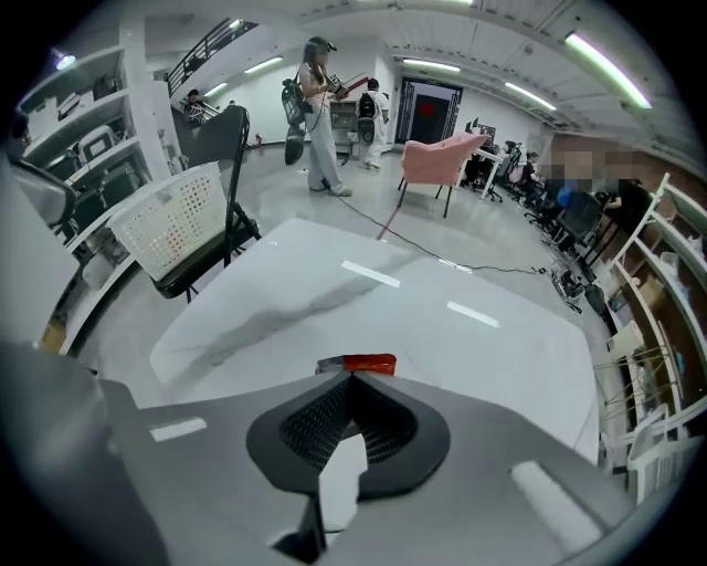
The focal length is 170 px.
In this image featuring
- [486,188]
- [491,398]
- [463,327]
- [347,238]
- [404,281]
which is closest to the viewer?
[491,398]

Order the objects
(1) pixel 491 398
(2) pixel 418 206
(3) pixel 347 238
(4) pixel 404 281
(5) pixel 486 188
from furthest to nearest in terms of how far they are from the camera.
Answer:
(5) pixel 486 188 > (2) pixel 418 206 > (3) pixel 347 238 > (4) pixel 404 281 > (1) pixel 491 398

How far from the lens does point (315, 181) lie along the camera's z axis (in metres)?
1.654

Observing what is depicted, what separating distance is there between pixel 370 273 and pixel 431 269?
0.141 metres

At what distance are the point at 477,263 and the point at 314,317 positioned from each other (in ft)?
4.293

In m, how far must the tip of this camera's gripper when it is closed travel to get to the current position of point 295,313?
0.187

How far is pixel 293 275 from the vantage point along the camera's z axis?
0.321 m

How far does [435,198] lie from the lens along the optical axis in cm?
184.2

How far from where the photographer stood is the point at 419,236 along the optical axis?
1236 mm

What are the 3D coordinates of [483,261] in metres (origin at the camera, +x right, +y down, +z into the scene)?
(1.010, -0.220, 1.103)

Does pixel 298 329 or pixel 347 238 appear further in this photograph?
pixel 347 238

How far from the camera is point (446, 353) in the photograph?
23.5 cm

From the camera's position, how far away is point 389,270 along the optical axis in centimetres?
34.2

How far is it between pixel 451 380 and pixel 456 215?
6.430 ft

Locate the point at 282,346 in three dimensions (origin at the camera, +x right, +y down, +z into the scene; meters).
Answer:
(-0.107, 0.085, 0.233)

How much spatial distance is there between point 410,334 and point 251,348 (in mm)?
250

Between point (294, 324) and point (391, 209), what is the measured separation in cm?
157.6

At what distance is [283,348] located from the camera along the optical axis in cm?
23.1

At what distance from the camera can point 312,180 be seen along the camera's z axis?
65.41 inches

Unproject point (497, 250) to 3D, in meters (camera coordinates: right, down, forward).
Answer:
(1.319, -0.360, 1.231)

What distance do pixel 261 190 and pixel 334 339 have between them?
2.361m

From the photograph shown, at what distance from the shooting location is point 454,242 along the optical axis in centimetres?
122.7

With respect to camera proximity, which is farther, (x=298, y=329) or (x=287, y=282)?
(x=287, y=282)

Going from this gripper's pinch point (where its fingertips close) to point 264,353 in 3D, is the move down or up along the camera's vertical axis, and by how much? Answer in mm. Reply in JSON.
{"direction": "down", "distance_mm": 42}

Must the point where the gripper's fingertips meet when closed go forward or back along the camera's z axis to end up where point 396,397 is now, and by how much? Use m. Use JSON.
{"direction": "back", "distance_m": 0.036}

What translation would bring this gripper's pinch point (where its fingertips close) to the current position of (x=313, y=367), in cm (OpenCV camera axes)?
(-4.9, 5.5, 11.1)

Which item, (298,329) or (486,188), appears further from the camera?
(486,188)
